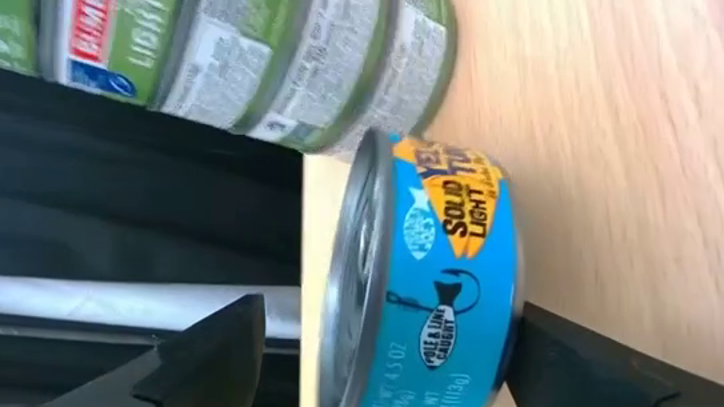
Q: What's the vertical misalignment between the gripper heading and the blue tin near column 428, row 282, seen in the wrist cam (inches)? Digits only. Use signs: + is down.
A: -0.7
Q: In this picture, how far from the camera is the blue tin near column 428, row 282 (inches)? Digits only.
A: 3.5
